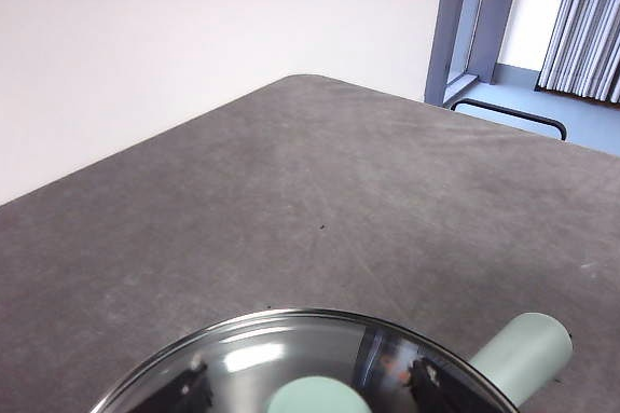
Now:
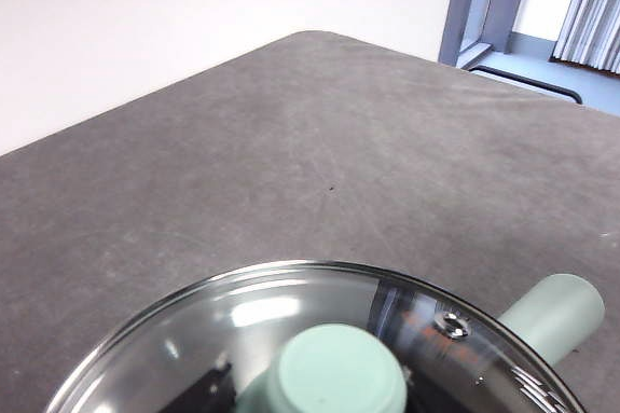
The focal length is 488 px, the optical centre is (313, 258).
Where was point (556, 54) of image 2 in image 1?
[541, 83]
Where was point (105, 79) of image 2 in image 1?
[105, 127]
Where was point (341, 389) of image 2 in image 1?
out of view
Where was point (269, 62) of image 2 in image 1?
[261, 105]
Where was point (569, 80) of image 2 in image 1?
[554, 108]
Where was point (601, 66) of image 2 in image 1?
[585, 93]
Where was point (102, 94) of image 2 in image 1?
[103, 141]
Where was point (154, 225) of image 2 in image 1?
[153, 268]
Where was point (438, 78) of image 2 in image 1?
[422, 117]
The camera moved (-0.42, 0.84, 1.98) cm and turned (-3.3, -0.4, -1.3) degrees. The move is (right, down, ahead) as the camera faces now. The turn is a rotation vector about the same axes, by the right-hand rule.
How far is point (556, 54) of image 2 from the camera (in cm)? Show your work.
Same point in image 1: (541, 83)
Lens distortion: small
With the camera's turn undone = (541, 83) rotated by (3.3, 0.4, 1.3) degrees = (555, 55)
Disparity in x = 555 - 556 = -1 px, too small to triangulate
Estimated depth ~ 297.8 cm
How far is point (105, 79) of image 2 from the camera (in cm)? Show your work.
Same point in image 1: (105, 127)
Lens distortion: small
With the camera's turn undone = (105, 127) rotated by (3.3, 0.4, 1.3) degrees = (109, 92)
Disparity in y = 92 - 79 = 13 px
Pixels from centre = 92 - 258 = -166 px
Depth = (focal length * move down - pixels from centre * move ahead) / disparity = (488 * 0.84 - (-166) * 1.98) / 13 = (409.92 - (-328.68)) / 13 = 738.6 / 13 = 56.8 cm
